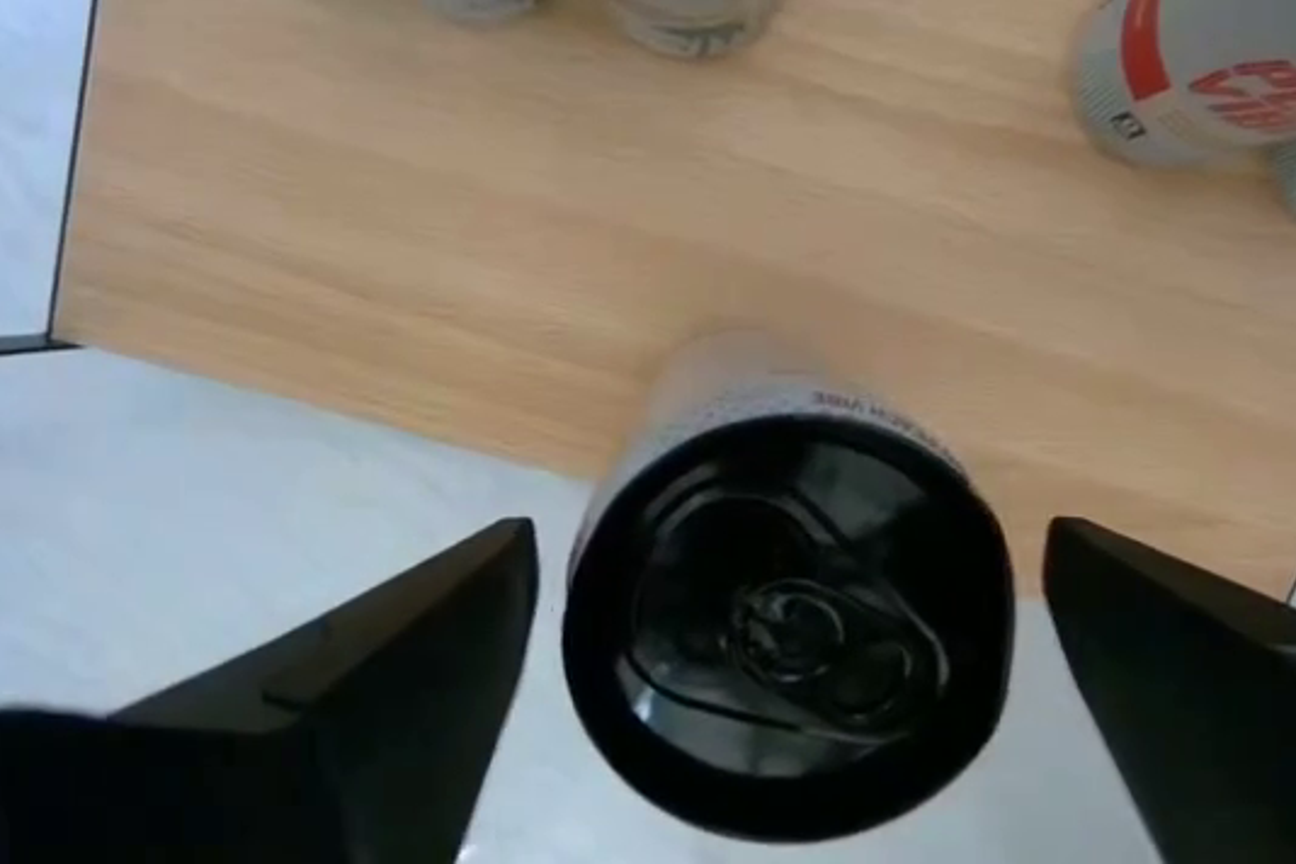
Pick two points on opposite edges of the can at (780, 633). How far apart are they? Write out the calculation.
Real size ~ 5.4 cm
Edges: (676, 813), (905, 419)
Size in pixels = sqrt((905 - 676)**2 + (813 - 419)**2) = 456 px
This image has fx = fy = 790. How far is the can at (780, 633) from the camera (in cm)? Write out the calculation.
Distance = focal length * real size / size in pixels = 790 * 5.4 / 456 = 9.4 cm
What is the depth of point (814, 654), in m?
0.092
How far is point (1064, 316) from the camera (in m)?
0.242
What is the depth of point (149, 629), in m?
0.302
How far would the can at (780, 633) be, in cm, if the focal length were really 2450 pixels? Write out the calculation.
Distance = focal length * real size / size in pixels = 2450 * 5.4 / 456 = 29.0 cm
